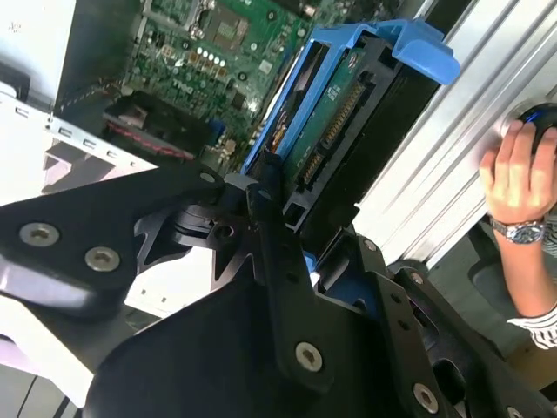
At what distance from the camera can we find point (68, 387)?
62 mm

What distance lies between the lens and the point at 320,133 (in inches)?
4.92

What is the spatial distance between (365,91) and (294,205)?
0.05 meters

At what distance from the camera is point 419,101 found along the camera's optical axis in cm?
11.1

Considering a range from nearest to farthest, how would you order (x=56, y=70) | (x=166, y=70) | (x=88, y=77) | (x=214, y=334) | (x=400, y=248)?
(x=214, y=334), (x=56, y=70), (x=88, y=77), (x=166, y=70), (x=400, y=248)

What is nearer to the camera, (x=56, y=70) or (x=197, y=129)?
(x=56, y=70)

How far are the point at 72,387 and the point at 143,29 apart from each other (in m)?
0.43

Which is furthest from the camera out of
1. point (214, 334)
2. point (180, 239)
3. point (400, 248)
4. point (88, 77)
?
point (400, 248)

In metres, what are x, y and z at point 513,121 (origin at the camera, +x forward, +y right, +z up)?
(0.433, 0.299, 0.109)

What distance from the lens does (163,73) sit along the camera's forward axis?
42.2 centimetres

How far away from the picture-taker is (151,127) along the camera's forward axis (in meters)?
0.34

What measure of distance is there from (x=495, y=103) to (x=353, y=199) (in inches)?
16.83

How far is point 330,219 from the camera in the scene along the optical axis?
131mm

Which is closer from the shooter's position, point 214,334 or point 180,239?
point 214,334

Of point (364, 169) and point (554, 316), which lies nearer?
point (364, 169)

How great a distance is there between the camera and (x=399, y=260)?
22.85 inches

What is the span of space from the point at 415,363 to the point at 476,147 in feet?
1.59

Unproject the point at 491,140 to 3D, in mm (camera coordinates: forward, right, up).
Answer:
(469, 294, 92)

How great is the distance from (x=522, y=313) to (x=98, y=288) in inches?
29.79

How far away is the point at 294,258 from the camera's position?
8.8 cm

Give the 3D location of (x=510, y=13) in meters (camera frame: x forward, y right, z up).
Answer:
(0.393, 0.269, 0.223)

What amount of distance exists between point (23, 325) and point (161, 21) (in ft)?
1.33

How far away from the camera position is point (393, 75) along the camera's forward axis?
10.7 centimetres
